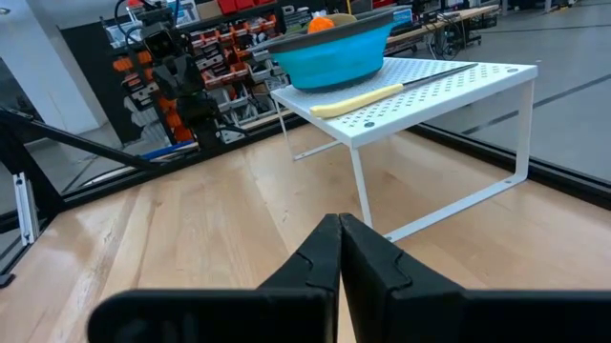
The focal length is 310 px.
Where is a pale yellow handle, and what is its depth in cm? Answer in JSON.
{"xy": [323, 110], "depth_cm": 32.7}
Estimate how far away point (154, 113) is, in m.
2.690
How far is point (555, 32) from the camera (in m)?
4.363
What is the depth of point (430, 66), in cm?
42.9
